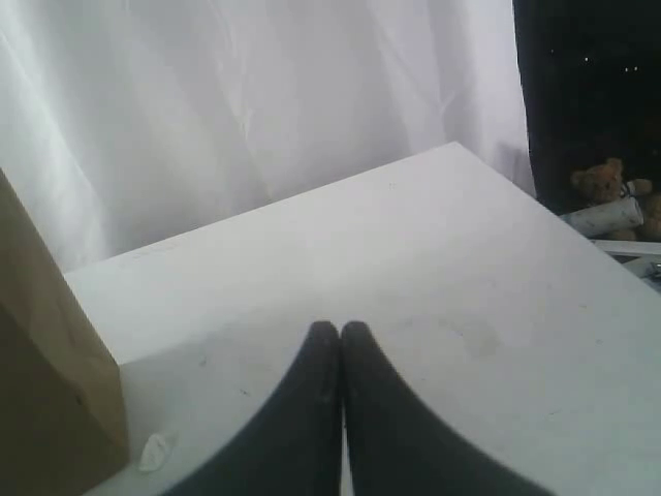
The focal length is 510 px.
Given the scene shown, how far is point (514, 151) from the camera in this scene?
872mm

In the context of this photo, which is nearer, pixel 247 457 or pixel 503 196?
pixel 247 457

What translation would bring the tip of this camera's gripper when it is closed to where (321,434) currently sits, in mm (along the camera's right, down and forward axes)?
(-3, -4, -47)

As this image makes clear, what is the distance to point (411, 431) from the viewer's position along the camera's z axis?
0.239 ft

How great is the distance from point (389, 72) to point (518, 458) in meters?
0.599

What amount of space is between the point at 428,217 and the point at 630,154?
155.4cm

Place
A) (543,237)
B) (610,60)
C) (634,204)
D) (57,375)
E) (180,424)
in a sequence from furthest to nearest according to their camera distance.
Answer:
(610,60), (634,204), (543,237), (180,424), (57,375)

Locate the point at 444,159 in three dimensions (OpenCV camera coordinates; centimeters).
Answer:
(16.8, -9.7, 74.2)

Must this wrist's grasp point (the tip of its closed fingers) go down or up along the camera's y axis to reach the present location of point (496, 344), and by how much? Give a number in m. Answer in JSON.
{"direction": "down", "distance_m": 0.061}

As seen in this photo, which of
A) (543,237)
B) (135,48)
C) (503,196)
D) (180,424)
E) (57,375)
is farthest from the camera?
(135,48)

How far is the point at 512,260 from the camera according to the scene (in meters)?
0.493

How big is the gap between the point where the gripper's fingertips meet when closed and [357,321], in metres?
0.364

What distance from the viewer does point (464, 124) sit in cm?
83.8

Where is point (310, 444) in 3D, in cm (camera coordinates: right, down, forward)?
(-0.3, 3.0, 7.0)

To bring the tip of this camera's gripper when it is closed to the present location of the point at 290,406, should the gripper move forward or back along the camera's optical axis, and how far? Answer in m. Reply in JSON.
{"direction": "back", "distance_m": 0.039}

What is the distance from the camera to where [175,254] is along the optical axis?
2.371 ft

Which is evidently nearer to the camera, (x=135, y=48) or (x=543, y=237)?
(x=543, y=237)

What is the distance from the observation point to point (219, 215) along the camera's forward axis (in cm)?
83.0

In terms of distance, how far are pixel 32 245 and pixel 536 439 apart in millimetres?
388

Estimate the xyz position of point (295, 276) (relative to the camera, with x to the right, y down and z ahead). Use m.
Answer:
(-0.038, 0.057, 0.581)

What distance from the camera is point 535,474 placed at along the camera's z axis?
311 millimetres

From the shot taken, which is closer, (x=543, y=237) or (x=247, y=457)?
(x=247, y=457)

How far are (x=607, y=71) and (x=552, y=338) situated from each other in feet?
6.446

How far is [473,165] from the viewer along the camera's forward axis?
0.698m

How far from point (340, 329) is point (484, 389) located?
0.125 meters

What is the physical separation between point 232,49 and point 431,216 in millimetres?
376

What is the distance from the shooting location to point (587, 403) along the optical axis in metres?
0.342
